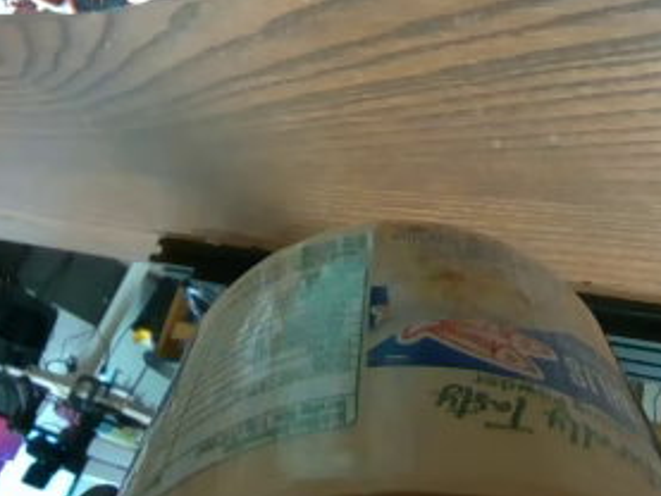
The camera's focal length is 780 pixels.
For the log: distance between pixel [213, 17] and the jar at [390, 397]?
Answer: 23.1 cm
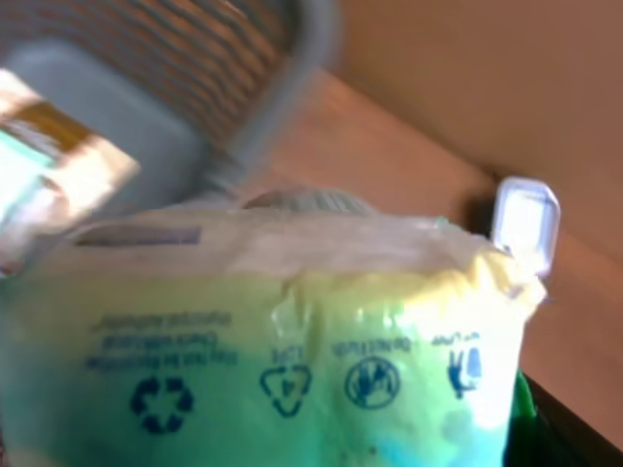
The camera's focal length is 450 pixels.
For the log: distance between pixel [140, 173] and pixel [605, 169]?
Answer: 57.2 cm
